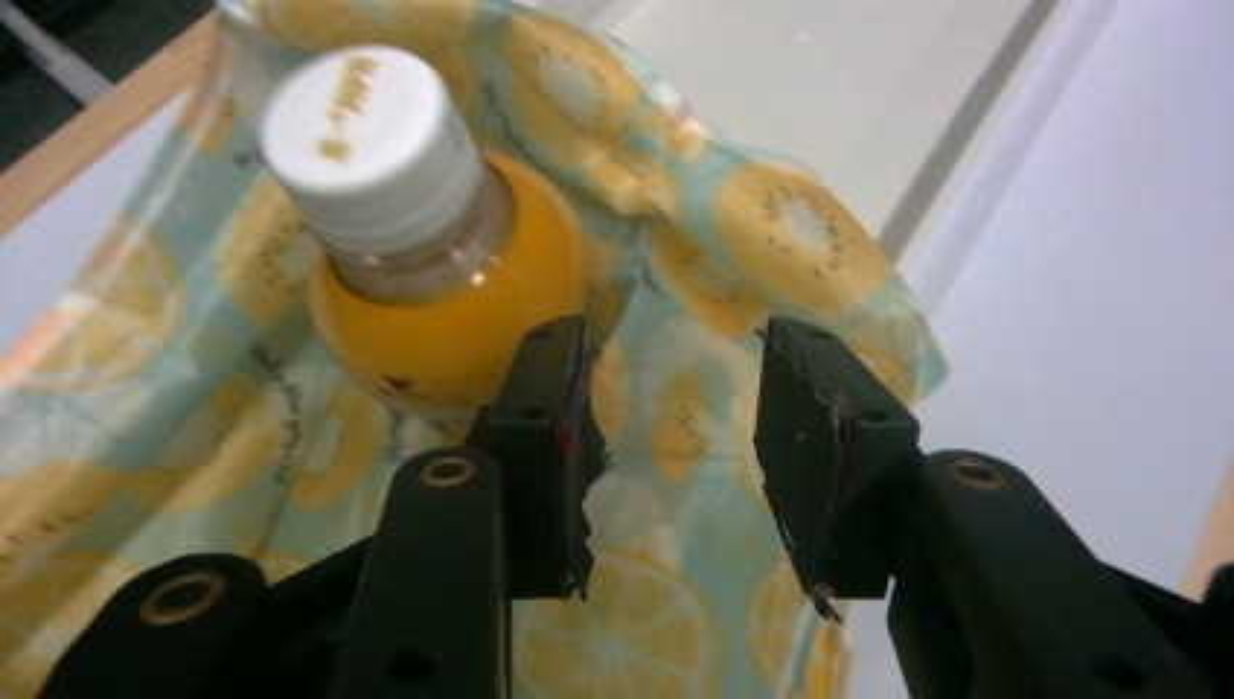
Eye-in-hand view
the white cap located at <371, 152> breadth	2.8 centimetres
